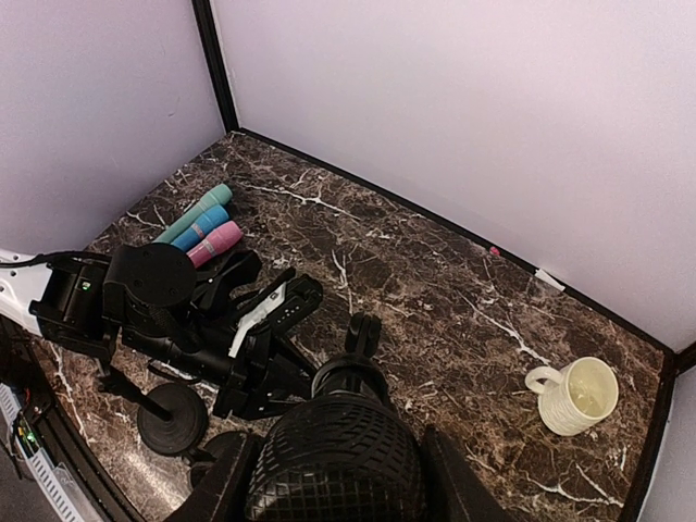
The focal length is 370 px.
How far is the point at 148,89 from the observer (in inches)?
27.51

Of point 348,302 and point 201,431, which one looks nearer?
point 201,431

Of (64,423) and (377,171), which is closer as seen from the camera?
(64,423)

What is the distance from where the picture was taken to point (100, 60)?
566 millimetres

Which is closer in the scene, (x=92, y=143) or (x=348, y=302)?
(x=348, y=302)

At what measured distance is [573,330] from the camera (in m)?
0.540

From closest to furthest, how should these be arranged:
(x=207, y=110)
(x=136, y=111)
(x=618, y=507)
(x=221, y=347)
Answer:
(x=221, y=347) → (x=618, y=507) → (x=136, y=111) → (x=207, y=110)

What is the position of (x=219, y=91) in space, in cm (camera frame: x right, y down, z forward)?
(-30.4, -43.5, 85.5)

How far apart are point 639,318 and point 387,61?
642 millimetres

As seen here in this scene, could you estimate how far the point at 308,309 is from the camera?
0.314 metres

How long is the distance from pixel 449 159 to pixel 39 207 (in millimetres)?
819

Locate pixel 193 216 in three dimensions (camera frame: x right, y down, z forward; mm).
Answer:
(-277, -86, 674)

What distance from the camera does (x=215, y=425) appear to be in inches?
18.95

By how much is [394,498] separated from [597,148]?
1.755 feet

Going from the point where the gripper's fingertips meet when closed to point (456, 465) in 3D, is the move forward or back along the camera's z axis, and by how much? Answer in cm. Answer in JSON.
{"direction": "back", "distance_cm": 2.4}

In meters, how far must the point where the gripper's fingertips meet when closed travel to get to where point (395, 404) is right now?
0.436

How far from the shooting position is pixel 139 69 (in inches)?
25.75

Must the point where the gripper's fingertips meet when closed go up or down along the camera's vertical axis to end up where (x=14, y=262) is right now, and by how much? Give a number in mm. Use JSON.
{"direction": "up", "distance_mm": 51}

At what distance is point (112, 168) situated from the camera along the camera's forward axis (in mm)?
721

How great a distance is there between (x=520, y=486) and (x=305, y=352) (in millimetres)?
374

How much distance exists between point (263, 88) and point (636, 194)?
76.2 centimetres

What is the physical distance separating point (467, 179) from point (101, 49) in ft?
2.463

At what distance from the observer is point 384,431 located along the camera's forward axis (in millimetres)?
77

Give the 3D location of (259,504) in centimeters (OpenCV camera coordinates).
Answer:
(-1.6, 4.8, 6.2)

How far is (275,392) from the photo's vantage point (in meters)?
0.332

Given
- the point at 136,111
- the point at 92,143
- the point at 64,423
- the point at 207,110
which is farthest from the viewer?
the point at 207,110

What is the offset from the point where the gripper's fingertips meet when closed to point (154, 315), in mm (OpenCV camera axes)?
(-136, -12, 159)
